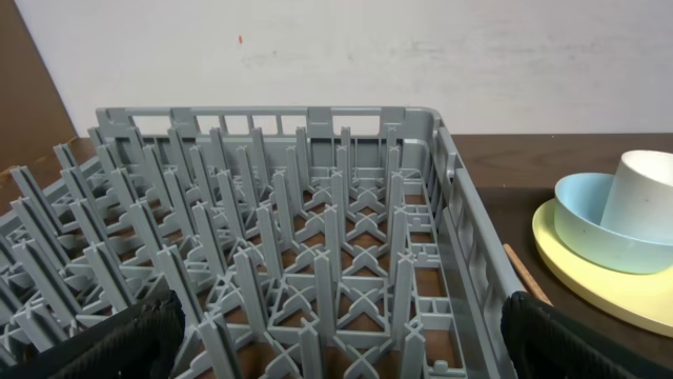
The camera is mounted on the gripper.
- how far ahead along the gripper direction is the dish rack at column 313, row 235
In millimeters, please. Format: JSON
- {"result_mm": 244}
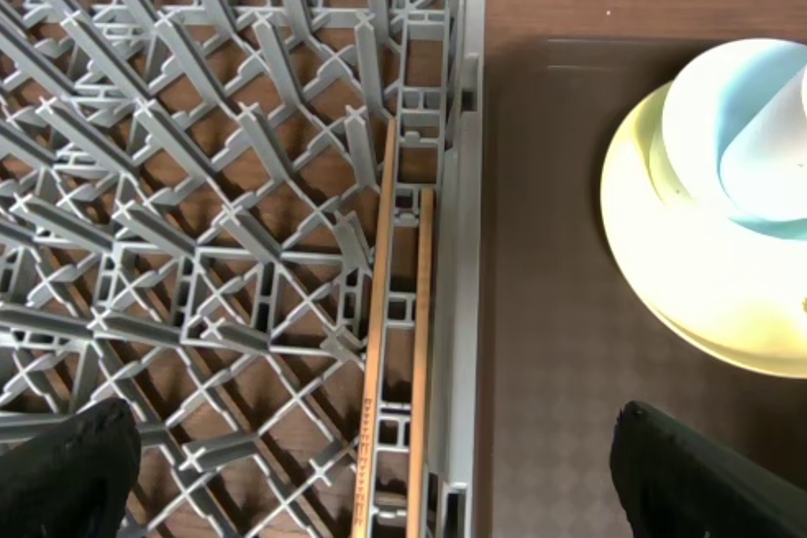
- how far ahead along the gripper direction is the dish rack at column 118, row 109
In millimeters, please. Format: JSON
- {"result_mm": 292}
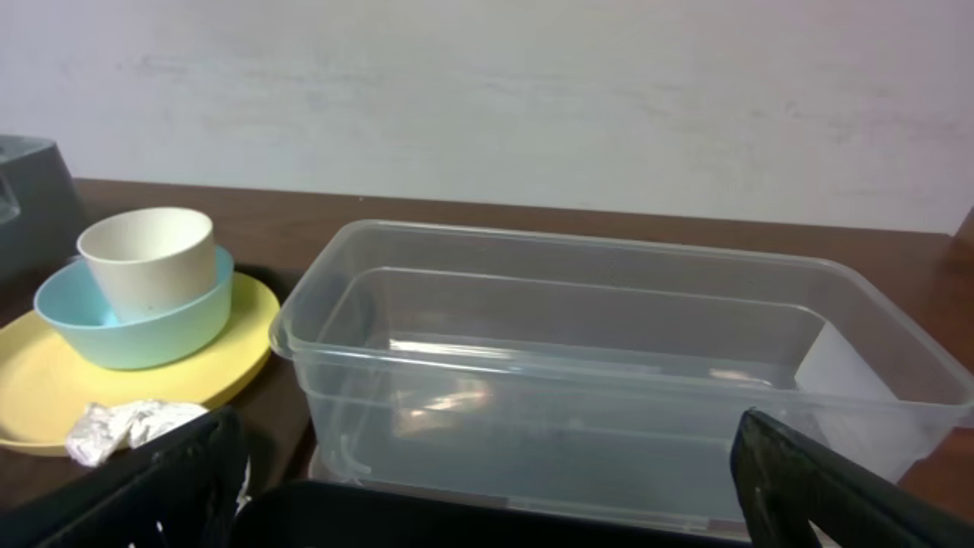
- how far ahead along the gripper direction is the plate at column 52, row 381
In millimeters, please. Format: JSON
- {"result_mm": 184}
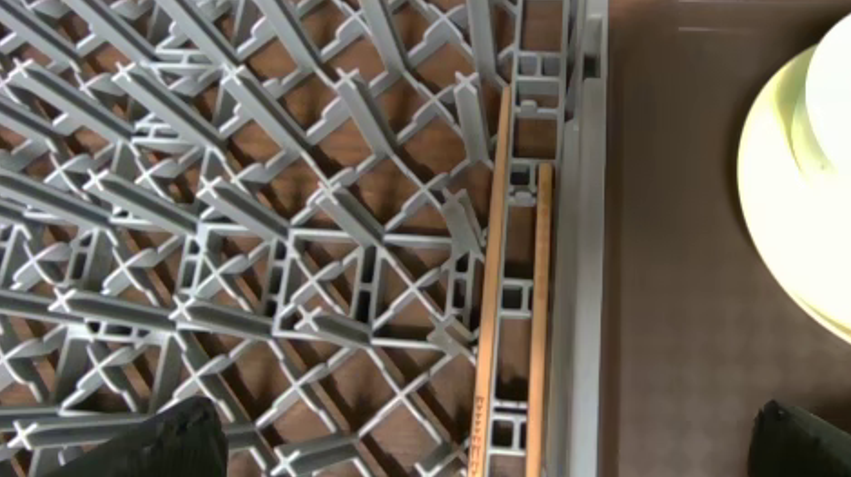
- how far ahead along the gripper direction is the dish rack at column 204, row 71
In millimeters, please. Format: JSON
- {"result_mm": 294}
